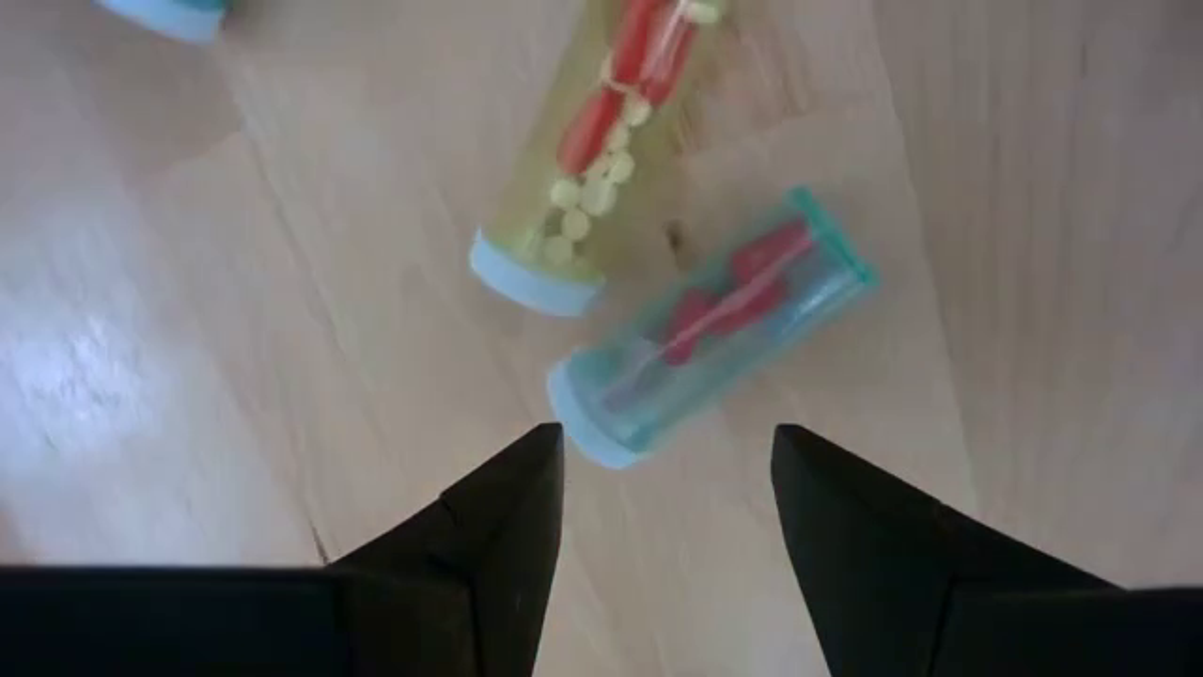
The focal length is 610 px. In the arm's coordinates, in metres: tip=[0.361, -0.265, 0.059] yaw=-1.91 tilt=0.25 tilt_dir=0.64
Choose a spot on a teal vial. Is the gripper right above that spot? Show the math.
Teal vial: pixel (715, 330)
Going straight down, the gripper lands at: (680, 400)
Offset right in the picture ≈ 0.008 m
Offset up in the picture ≈ 0.017 m
Picture right, in the arm's axes = (cos(yaw), sin(yaw)) = (cos(-1.91), sin(-1.91)) = (-0.333, -0.943)
Picture up, in the arm's axes = (-sin(yaw), cos(yaw)) = (0.943, -0.333)
Move = offset right × picture right + offset up × picture up = 0.008 × (-0.333, -0.943) + 0.017 × (0.943, -0.333) = (0.013, -0.013) m
Goal = tip + move = (0.361, -0.265) + (0.013, -0.013) = (0.374, -0.278) m
Distance to move = √(0.013² + (-0.013)²) = 0.018 m
Lined up (within 0.02 m)? 0.018 < 0.02, so yes
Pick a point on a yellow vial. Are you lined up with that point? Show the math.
Yellow vial: pixel (600, 155)
Going straight down, the gripper lands at: (680, 400)
Offset right in the picture ≈ -0.017 m
Offset up in the picture ≈ 0.054 m
Picture right, in the arm's axes = (cos(yaw), sin(yaw)) = (cos(-1.91), sin(-1.91)) = (-0.333, -0.943)
Picture up, in the arm's axes = (-sin(yaw), cos(yaw)) = (0.943, -0.333)
Move = offset right × picture right + offset up × picture up = -0.017 × (-0.333, -0.943) + 0.054 × (0.943, -0.333) = (0.057, -0.002) m
Goal = tip + move = (0.361, -0.265) + (0.057, -0.002) = (0.418, -0.267) m
Distance to move = √(0.057² + (-0.002)²) = 0.057 m
Lined up (within 0.02 m)? 0.057 ≥ 0.02, so no
